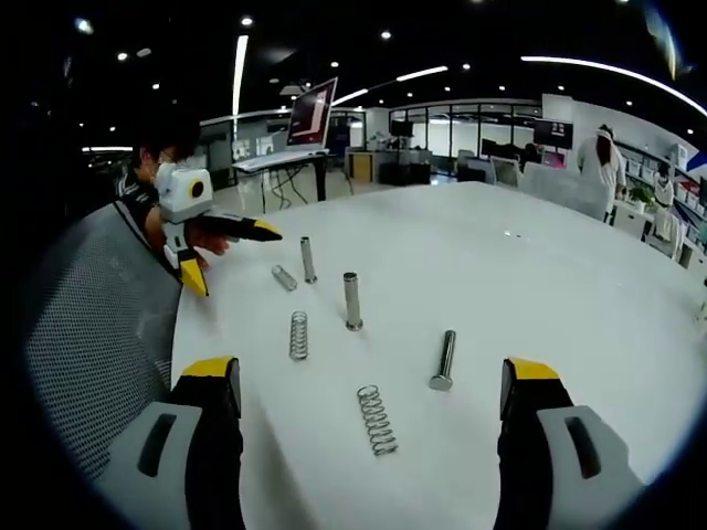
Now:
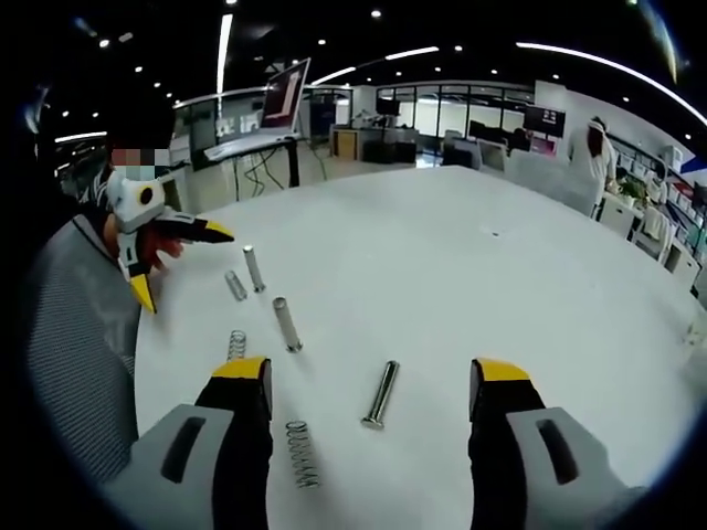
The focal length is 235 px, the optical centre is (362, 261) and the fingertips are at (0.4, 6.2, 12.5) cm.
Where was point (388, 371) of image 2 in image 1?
[448, 337]
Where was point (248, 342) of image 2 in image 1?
[307, 324]
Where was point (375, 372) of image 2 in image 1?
[435, 340]
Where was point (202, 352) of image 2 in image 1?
[260, 334]
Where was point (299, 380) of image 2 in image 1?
[364, 352]
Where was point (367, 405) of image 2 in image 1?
[435, 366]
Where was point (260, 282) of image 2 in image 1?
[312, 273]
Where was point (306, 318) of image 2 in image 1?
[364, 301]
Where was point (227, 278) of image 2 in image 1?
[273, 272]
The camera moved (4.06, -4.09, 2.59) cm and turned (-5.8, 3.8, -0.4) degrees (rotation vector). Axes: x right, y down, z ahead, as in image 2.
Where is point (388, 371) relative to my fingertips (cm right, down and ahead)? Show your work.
In image 1: (448, 337)
Lens distortion: small
Without the rotation = (448, 337) rotated by (5.8, -3.8, 0.4) degrees = (428, 311)
Parallax in y = 311 − 371 = -60 px
Pixels from centre = 311 − 261 = 50 px
Depth = (focal length × move down − pixels from centre × move ahead) ÷ parallax = (235 × (-4.09) − 50 × 2.59) ÷ (-60) = (-961.15 − 129.5) ÷ (-60) = -1090.65 ÷ (-60) = 18.2 cm
Right of the camera ≈ 2.2 cm
Down from the camera ≈ 9.3 cm
Offset = (right, down, depth) − fingertips = (2.2, 9.3, 18.2) − (0.4, 6.2, 12.5) = (1.8, 3.1, 5.7) cm
If I closed now, would that point be between the fingertips? no
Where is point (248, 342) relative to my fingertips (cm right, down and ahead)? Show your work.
In image 1: (307, 324)
Lens distortion: too large to triangulate
Estimated depth ≈ 20.3 cm
Right of the camera ≈ -11.4 cm
Down from the camera ≈ 8.1 cm
Offset = (right, down, depth) − fingertips = (-11.4, 8.1, 20.3) − (0.4, 6.2, 12.5) = (-11.8, 1.9, 7.8) cm
If I closed now, would that point be between the fingertips? no
